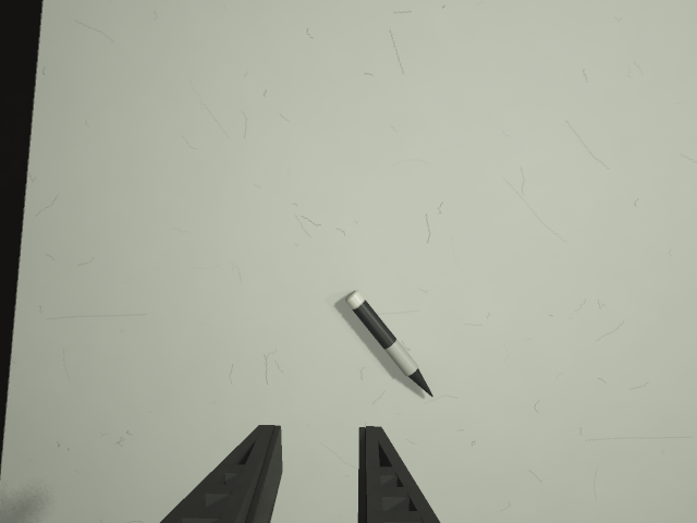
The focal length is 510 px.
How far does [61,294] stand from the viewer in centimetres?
33.6

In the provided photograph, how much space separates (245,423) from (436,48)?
26.9 cm

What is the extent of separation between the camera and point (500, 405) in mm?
336

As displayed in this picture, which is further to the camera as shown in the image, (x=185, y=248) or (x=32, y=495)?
(x=32, y=495)

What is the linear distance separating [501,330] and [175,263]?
214 mm

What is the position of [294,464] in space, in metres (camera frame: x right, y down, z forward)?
(-0.037, 0.140, 0.351)

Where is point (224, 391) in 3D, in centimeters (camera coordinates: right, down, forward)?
(-8.3, 8.8, 34.4)

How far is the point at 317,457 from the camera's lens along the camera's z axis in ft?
1.147

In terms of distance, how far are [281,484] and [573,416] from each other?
203mm

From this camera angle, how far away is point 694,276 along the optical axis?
1.029 ft

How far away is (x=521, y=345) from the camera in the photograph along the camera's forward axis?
32.7cm

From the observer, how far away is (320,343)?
33.4 centimetres

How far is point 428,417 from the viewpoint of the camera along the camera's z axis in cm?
34.0

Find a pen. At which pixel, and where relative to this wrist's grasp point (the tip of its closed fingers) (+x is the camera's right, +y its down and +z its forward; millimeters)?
(386, 339), offset (31, 3, 194)

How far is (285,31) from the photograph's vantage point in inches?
11.74

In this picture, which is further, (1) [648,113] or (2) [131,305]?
(2) [131,305]

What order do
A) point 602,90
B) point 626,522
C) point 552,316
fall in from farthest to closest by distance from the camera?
point 626,522
point 552,316
point 602,90

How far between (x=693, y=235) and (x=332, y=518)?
29.9 cm
